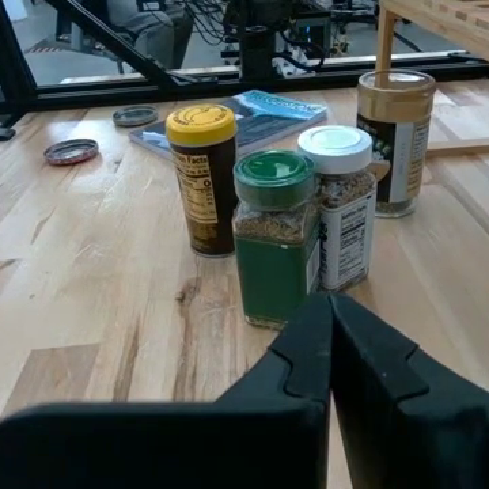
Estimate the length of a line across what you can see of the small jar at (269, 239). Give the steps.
Physical size: about 4.8 cm
Edge pixels: (236, 241), (318, 238)
Size in the image = sqrt((318 - 236)^2 + (241 - 238)^2) = 82 px
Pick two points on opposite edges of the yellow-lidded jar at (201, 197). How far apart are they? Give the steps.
Physical size: about 11.2 cm
Edge pixels: (200, 105), (203, 254)
Size in the image = sqrt((203 - 200)^2 + (254 - 105)^2) = 149 px
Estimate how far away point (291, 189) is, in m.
0.23
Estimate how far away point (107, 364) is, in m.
0.27
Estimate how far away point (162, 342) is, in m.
0.28
